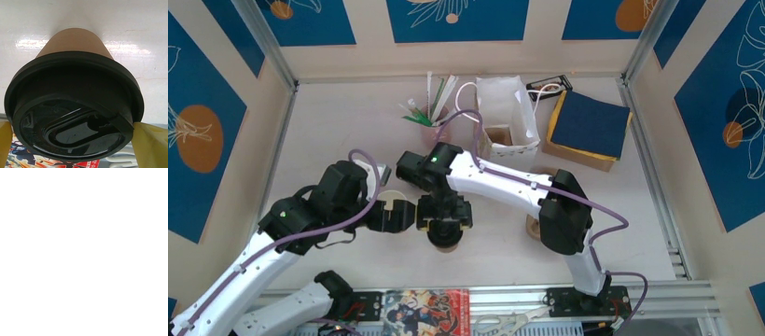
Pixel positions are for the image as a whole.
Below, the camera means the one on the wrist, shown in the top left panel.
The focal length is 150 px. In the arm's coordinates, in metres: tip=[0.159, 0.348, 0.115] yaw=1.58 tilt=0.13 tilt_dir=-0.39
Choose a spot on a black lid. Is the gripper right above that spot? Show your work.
Black lid: at (74, 110)
Where the gripper would land: (71, 129)
Error right in the picture ≈ 0.001 m
Error up in the picture ≈ 0.023 m
Picture right, in the arm's axes = (cos(yaw), sin(yaw)) = (cos(1.58), sin(1.58)) = (-0.009, 1.000)
Picture up, in the arm's axes = (-sin(yaw), cos(yaw)) = (-1.000, -0.009)
Move = error right × picture right + error up × picture up = 0.001 × (-0.009, 1.000) + 0.023 × (-1.000, -0.009) = (-0.023, 0.001) m
Target = tip + move = (0.159, 0.348) + (-0.023, 0.001) = (0.136, 0.349) m
Distance to move = √((-0.023)² + 0.001²) = 0.023 m
Lined up (within 0.02 m)? 0.023 ≥ 0.02, so no
